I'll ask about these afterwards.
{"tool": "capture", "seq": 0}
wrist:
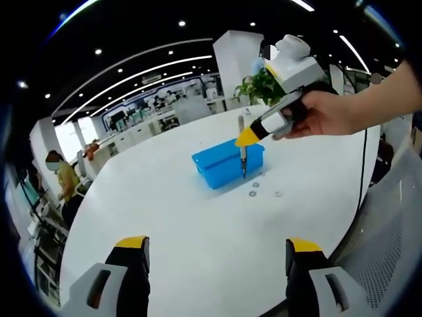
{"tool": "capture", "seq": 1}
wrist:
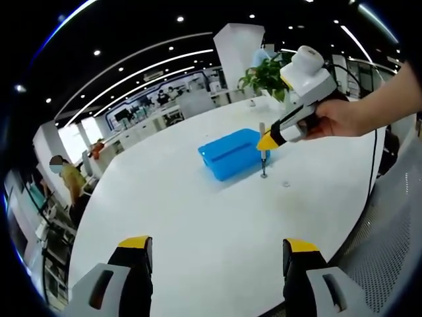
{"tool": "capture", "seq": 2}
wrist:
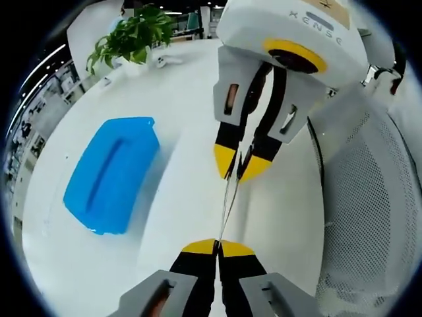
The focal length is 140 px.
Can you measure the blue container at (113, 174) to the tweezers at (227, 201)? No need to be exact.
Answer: Roughly 19 centimeters.
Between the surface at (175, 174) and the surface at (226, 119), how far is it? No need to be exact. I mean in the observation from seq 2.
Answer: Roughly 11 centimeters.
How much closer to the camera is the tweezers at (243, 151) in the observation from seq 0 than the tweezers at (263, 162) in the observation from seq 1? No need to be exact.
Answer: 4 centimeters.
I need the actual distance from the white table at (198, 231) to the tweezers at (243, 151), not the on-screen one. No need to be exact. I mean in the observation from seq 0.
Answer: Roughly 16 centimeters.
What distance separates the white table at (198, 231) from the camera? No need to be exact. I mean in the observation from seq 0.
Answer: Roughly 24 centimeters.
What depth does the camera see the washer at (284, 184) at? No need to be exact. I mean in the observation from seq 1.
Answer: Roughly 26 centimeters.
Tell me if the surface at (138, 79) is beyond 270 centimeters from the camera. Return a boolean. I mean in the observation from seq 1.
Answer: True
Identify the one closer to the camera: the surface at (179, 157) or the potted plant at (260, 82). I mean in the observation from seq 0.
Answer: The surface at (179, 157).
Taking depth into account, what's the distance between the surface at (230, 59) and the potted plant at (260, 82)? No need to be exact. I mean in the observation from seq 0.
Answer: Roughly 282 centimeters.
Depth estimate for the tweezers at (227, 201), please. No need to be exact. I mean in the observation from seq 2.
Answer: Roughly 17 centimeters.
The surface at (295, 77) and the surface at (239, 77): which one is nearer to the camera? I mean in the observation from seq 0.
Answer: The surface at (295, 77).
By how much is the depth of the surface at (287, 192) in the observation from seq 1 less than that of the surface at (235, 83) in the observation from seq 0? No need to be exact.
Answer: 256 centimeters.
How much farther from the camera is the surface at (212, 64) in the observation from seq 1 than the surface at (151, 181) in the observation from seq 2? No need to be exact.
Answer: 404 centimeters.
